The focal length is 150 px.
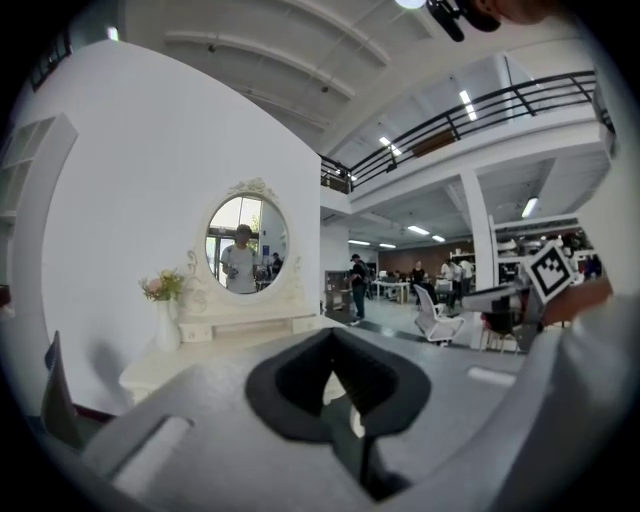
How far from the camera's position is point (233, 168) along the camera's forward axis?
851 millimetres

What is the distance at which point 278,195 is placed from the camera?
1.045 m

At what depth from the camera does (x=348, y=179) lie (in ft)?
13.010

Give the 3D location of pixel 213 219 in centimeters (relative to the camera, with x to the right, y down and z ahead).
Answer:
(-70.7, -20.8, 81.1)

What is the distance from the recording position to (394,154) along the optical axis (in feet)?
9.841

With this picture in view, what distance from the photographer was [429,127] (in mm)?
2156

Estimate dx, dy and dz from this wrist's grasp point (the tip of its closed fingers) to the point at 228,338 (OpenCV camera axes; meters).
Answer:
(-0.541, 0.416, 0.567)

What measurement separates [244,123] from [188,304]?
4.421 ft

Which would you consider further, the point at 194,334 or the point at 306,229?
the point at 306,229

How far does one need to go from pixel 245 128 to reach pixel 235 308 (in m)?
1.317

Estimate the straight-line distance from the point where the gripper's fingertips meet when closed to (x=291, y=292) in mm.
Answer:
985

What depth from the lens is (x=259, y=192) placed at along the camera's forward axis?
37.67 inches

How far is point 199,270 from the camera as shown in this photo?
0.720 meters

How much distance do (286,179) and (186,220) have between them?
751mm

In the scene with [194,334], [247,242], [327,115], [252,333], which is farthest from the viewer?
[327,115]

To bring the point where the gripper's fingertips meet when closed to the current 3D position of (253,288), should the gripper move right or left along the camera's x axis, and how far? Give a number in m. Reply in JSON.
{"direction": "left", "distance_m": 0.483}

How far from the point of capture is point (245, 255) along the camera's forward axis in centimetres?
93.1

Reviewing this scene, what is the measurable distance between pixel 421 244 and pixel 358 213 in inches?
153.81

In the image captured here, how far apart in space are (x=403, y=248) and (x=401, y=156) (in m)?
3.927

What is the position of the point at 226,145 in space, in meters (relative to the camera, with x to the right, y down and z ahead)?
(-0.700, -0.753, 0.817)

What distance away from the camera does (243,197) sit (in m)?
0.923

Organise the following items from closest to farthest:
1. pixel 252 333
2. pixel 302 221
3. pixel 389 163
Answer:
pixel 252 333 < pixel 302 221 < pixel 389 163

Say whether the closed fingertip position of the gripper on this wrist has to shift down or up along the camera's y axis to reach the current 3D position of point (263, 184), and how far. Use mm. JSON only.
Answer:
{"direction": "up", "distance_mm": 537}

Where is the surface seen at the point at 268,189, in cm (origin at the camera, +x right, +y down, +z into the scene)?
(-41.2, -45.2, 99.7)

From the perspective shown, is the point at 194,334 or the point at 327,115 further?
the point at 327,115

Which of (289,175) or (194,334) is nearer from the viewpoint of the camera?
(194,334)

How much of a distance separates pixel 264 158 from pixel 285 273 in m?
0.875
